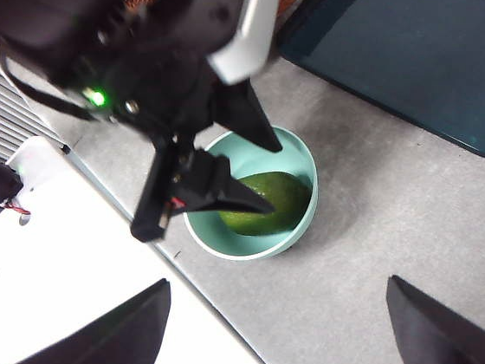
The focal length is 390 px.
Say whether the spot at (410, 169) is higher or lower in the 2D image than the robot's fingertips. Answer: higher
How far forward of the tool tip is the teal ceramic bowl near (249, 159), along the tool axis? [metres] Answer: roughly 0.256 meters
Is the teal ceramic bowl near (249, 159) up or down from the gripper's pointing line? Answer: down
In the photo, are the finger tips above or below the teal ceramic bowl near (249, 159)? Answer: below
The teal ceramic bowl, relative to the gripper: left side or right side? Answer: left
